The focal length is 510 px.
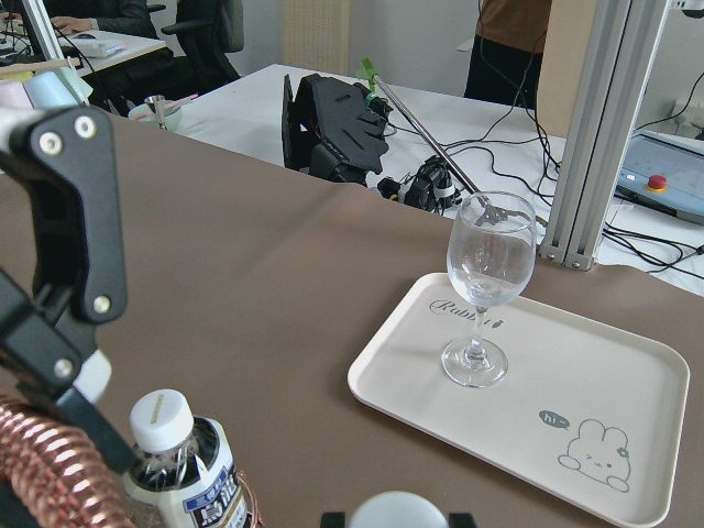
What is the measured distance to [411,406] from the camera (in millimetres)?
516

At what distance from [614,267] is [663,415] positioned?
0.718 ft

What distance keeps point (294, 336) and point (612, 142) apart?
0.42 m

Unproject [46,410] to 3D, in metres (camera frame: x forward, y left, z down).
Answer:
(0.187, 0.113, 0.055)

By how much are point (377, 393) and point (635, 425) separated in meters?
0.25

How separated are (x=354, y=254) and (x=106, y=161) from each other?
0.55 m

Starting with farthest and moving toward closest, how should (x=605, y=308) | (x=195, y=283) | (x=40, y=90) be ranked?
(x=40, y=90) → (x=195, y=283) → (x=605, y=308)

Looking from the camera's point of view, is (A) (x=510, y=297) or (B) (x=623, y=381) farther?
(B) (x=623, y=381)

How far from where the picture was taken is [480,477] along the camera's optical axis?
455 mm

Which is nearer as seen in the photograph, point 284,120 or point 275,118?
point 284,120

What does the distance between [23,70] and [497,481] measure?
1043 millimetres

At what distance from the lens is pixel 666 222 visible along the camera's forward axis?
0.91 meters

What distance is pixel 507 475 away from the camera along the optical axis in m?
0.46

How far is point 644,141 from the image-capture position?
108.8cm

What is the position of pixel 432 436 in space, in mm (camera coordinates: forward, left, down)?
(490, -76, 167)

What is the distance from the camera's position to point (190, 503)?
11.12 inches

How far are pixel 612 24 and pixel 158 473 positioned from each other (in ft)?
1.78

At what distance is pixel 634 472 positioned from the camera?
449 mm

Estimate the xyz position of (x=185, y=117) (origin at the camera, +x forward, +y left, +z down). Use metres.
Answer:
(1.407, 0.465, -0.402)

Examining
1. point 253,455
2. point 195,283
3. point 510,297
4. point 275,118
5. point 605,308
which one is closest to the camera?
point 510,297

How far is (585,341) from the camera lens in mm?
569

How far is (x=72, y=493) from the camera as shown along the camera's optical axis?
178 mm

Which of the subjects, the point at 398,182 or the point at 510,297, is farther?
the point at 398,182
